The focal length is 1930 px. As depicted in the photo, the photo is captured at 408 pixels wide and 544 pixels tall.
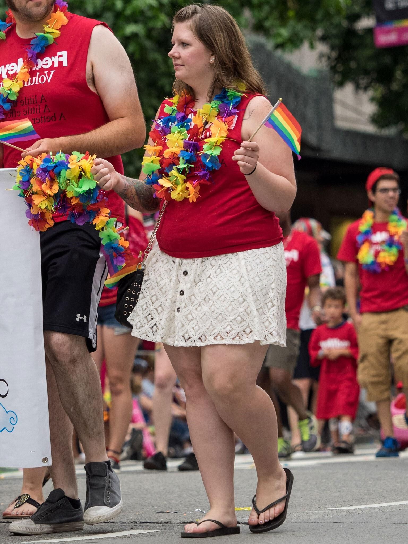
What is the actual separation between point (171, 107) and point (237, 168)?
1.96 feet

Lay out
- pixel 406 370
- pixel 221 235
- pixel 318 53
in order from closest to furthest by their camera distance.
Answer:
pixel 221 235
pixel 406 370
pixel 318 53

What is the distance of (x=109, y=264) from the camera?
7.83m

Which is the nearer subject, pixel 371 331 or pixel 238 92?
pixel 238 92

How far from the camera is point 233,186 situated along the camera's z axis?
7.48m

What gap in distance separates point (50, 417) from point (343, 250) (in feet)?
31.5

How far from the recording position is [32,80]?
7977mm

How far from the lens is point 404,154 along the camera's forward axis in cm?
4837

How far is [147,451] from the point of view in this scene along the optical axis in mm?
18828

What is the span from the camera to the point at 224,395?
7199 millimetres

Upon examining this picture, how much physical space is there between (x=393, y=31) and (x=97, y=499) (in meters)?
19.6

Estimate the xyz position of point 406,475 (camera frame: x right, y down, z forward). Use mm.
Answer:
(1219, 1231, 11672)

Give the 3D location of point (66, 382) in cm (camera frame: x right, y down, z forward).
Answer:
(-53, 43, 753)

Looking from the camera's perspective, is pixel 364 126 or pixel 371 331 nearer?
pixel 371 331

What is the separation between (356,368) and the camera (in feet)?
63.7

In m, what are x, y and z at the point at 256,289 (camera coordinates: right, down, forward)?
(0.20, 0.07, 7.30)

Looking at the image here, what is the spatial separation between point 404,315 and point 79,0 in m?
6.73

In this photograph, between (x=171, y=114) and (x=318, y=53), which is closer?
(x=171, y=114)

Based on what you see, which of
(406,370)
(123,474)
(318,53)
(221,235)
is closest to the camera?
(221,235)

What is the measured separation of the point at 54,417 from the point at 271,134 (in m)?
1.53

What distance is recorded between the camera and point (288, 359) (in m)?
16.6

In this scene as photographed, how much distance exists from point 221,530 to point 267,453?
1.27ft

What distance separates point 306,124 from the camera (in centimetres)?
3784
